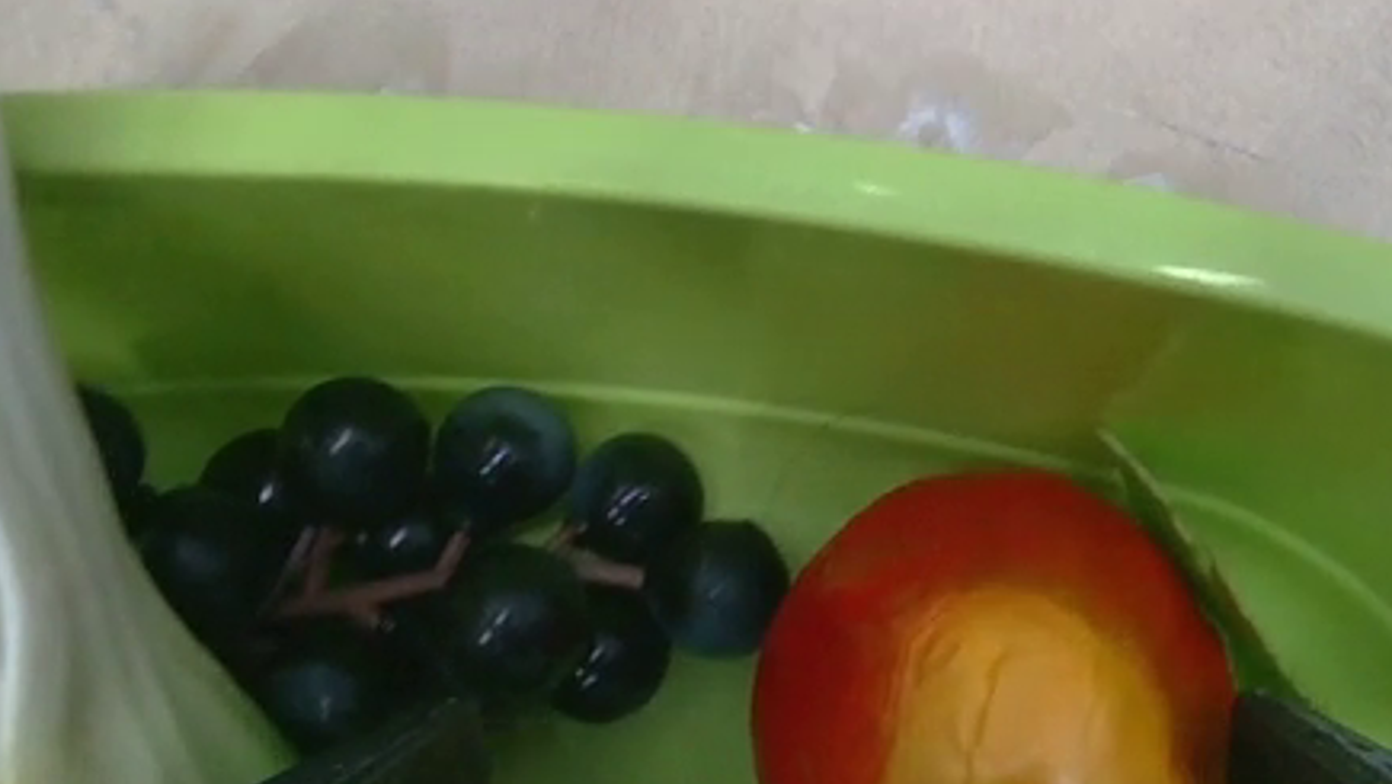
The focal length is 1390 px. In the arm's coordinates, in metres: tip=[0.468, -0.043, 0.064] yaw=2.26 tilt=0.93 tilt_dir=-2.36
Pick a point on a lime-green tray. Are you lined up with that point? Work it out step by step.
Lime-green tray: at (1278, 254)
Where the gripper would land if lowered vertically: (843, 724)
Gap right in the picture ≈ 0.042 m
Gap up in the picture ≈ 0.041 m
Picture right, in the arm's axes = (cos(yaw), sin(yaw)) = (cos(2.26), sin(2.26)) = (-0.636, 0.772)
Picture up, in the arm's axes = (-sin(yaw), cos(yaw)) = (-0.772, -0.636)
Move = gap right * picture right + gap up * picture up = 0.042 * (-0.636, 0.772) + 0.041 * (-0.772, -0.636) = (-0.058, 0.006) m
New position = tip + move = (0.468, -0.043) + (-0.058, 0.006) = (0.410, -0.037) m
Distance to move = sqrt((-0.058)^2 + 0.006^2) = 0.058 m
Lined up (within 0.02 m)? 0.058 >= 0.02, so no
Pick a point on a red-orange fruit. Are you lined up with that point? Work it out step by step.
Red-orange fruit: at (993, 718)
Where the gripper would land if lowered vertically: (843, 724)
Gap right in the picture ≈ 0.015 m
Gap up in the picture ≈ 0.001 m
Picture right, in the arm's axes = (cos(yaw), sin(yaw)) = (cos(2.26), sin(2.26)) = (-0.636, 0.772)
Picture up, in the arm's axes = (-sin(yaw), cos(yaw)) = (-0.772, -0.636)
Move = gap right * picture right + gap up * picture up = 0.015 * (-0.636, 0.772) + 0.001 * (-0.772, -0.636) = (-0.010, 0.011) m
New position = tip + move = (0.468, -0.043) + (-0.010, 0.011) = (0.458, -0.032) m
Distance to move = sqrt((-0.010)^2 + 0.011^2) = 0.015 m
Lined up (within 0.02 m)? 0.015 < 0.02, so yes
